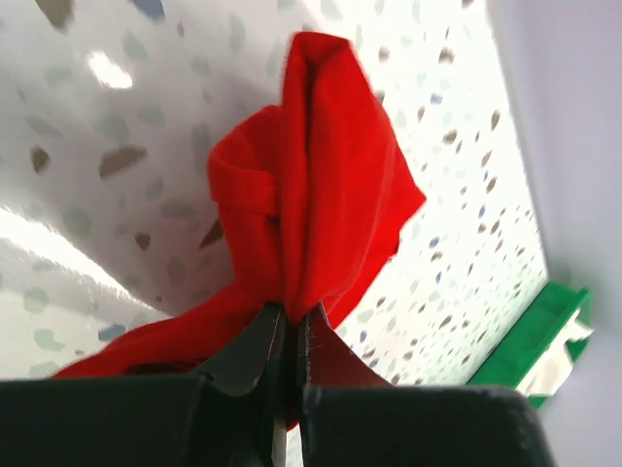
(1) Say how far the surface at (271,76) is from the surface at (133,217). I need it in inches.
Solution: about 4.7 in
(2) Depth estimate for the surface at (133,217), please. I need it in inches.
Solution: about 8.6 in
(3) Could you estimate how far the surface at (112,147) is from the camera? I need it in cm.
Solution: about 19.9 cm
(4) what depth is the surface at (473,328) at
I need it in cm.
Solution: about 56.6 cm
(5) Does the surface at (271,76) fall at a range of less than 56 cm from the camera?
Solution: yes
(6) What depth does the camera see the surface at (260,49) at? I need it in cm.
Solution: about 22.2 cm
